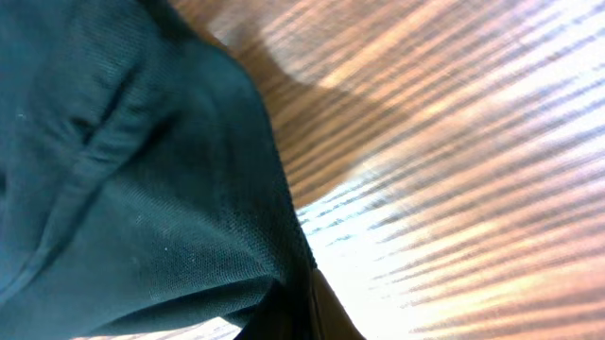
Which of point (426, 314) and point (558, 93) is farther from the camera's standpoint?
point (426, 314)

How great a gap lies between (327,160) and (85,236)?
0.126 meters

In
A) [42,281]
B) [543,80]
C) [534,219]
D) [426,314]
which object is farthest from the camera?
[42,281]

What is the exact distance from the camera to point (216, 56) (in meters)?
0.098

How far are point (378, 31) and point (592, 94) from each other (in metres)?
0.060

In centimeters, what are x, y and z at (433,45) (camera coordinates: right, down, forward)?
(3.7, -3.4, 8.4)

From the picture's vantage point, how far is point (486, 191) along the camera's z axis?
0.336 feet

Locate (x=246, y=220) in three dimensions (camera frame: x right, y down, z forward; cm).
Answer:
(-1.9, 1.8, 10.8)

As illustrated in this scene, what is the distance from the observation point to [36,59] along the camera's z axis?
0.367 ft

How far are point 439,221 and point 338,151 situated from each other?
0.046 m

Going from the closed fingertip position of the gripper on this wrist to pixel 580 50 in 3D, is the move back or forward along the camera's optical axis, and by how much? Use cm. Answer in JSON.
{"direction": "back", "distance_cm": 1.7}

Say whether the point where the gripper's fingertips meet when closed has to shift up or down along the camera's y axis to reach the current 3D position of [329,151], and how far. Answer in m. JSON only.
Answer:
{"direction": "up", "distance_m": 0.041}

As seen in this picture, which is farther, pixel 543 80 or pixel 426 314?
pixel 426 314

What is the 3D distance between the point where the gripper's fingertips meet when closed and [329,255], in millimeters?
41

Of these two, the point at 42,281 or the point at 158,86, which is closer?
the point at 158,86

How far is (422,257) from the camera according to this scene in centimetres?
12.3

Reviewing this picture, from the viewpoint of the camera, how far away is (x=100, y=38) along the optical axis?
100 millimetres

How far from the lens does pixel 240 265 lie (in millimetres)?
122

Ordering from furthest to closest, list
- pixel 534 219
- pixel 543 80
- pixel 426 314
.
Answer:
pixel 426 314, pixel 534 219, pixel 543 80

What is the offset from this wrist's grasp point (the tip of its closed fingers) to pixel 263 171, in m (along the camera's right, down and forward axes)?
(-0.013, -0.034, 0.015)

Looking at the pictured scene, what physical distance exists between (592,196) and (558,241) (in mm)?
20

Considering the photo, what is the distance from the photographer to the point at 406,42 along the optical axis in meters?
0.085

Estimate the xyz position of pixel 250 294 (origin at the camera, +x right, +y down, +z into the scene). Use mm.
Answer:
(-20, 52, 127)

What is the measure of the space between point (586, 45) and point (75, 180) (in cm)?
18.3

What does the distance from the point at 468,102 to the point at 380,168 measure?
0.110 feet

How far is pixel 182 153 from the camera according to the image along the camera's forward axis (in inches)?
4.56

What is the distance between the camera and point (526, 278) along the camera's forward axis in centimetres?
11.7
